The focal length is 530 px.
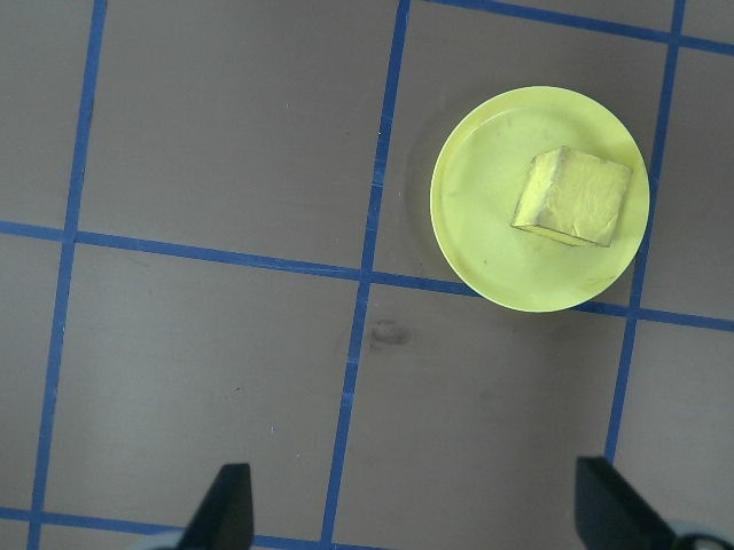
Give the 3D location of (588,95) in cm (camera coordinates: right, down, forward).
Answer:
(18.7, -15.4, 45.6)

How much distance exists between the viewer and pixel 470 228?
1.476 ft

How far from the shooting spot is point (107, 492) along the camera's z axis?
446 millimetres

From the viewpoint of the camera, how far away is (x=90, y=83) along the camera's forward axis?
429mm

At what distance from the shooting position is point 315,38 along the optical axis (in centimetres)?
43.9

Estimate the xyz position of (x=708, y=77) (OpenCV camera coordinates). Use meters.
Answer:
(0.295, -0.173, 0.462)

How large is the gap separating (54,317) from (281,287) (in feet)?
0.61

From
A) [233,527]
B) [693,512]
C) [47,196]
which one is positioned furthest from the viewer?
[693,512]

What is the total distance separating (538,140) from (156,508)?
0.45 metres

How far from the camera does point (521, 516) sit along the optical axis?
47.0cm

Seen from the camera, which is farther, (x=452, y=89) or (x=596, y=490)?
(x=452, y=89)

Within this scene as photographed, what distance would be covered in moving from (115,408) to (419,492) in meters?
0.27

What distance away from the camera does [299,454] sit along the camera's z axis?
45.5 cm

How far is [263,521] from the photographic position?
455 millimetres

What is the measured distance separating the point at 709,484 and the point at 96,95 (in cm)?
63.0

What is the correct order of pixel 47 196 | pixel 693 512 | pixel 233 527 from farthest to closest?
pixel 693 512 → pixel 47 196 → pixel 233 527

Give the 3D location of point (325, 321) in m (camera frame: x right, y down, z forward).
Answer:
(-0.040, 0.040, 0.451)

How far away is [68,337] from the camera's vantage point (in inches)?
17.22

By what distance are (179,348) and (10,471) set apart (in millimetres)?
174

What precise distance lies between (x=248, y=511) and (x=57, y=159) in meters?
0.40

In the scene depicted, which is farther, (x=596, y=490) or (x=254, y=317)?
(x=254, y=317)

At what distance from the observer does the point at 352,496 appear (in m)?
0.46

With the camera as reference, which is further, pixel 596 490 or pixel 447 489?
pixel 447 489
